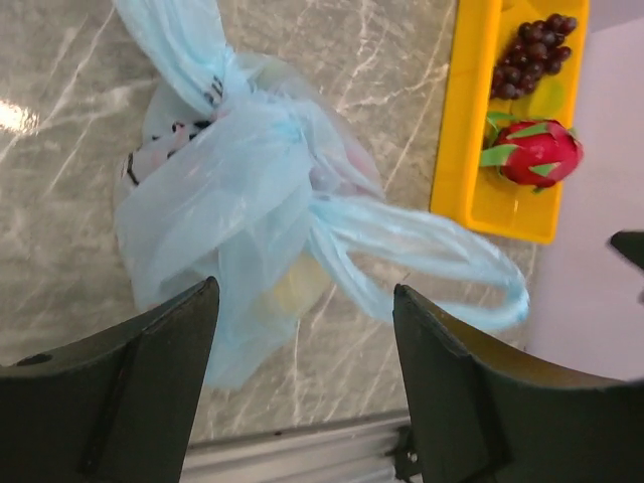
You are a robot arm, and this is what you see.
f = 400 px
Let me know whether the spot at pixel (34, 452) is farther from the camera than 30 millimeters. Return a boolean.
true
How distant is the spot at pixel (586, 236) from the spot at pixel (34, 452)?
846 millimeters
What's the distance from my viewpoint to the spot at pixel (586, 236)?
716 millimeters
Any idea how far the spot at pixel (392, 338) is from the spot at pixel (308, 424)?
142 millimeters
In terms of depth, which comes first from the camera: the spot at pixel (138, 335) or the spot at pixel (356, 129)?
the spot at pixel (138, 335)
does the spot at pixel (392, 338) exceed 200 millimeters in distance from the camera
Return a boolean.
true
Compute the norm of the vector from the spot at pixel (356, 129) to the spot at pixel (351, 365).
257 millimeters
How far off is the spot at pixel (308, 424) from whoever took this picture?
411 millimeters
